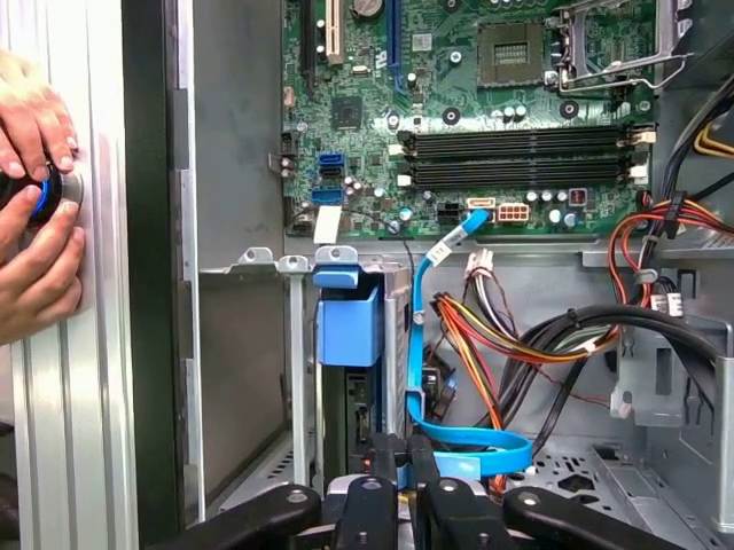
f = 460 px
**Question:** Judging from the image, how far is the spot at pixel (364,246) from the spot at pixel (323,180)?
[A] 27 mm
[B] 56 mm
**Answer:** B

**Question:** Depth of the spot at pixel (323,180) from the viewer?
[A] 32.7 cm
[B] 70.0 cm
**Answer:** A

